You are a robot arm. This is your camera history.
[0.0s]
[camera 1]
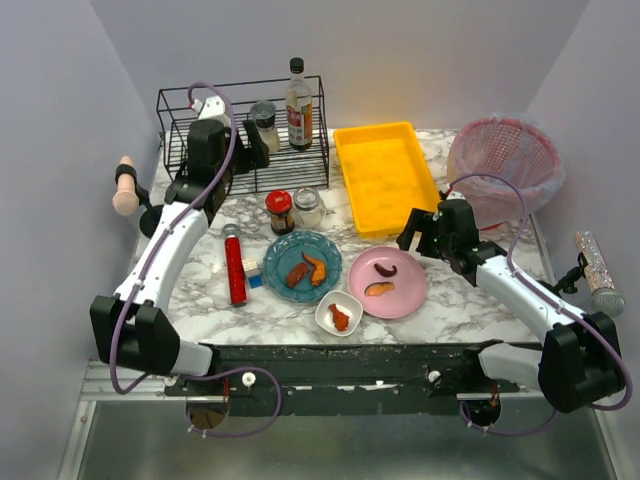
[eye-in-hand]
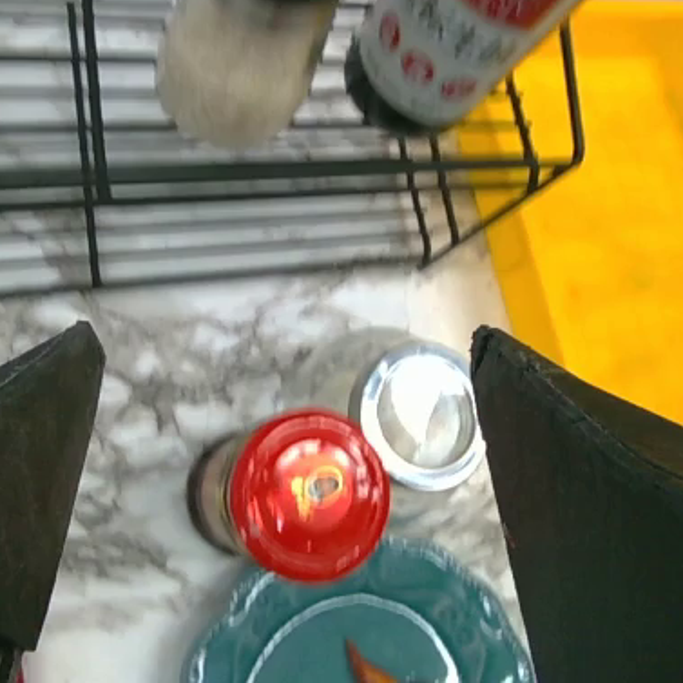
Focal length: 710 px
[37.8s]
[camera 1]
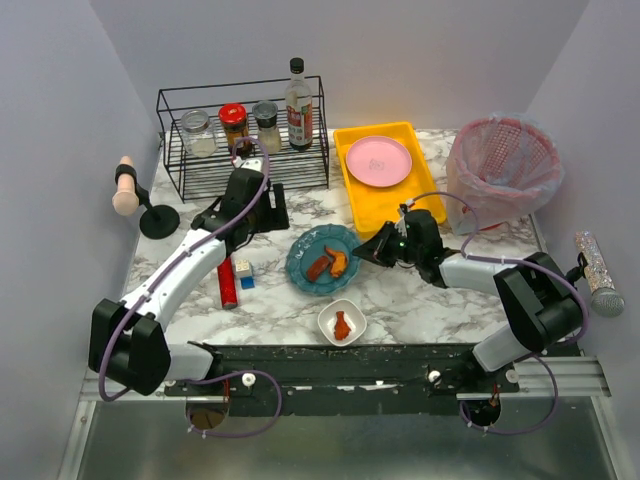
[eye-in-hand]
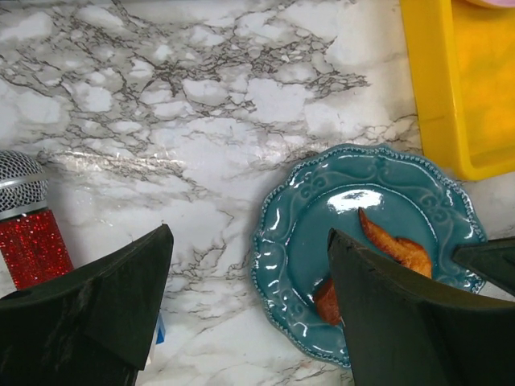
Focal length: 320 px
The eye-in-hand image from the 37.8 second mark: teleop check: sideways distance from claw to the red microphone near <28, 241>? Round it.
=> Approximately 6 inches left.
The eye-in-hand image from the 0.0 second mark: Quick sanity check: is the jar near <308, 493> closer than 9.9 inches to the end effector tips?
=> yes
